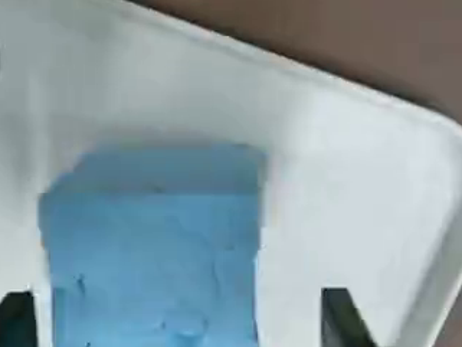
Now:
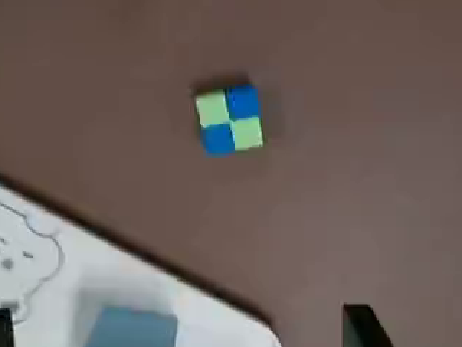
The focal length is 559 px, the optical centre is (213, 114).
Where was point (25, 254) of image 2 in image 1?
out of view
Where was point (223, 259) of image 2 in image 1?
out of view
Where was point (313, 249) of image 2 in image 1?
out of view
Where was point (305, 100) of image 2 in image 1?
out of view
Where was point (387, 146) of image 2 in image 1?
out of view
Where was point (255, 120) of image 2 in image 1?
out of view
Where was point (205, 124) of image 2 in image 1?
out of view
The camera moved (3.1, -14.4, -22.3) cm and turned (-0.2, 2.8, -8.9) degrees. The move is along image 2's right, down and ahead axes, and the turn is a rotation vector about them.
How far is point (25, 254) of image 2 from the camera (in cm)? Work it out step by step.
Match in image 1: out of view, so can't triangulate
Estimated depth ≈ 42.0 cm
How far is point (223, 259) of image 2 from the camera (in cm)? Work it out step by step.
Match in image 1: out of view, so can't triangulate
Estimated depth ≈ 41.8 cm
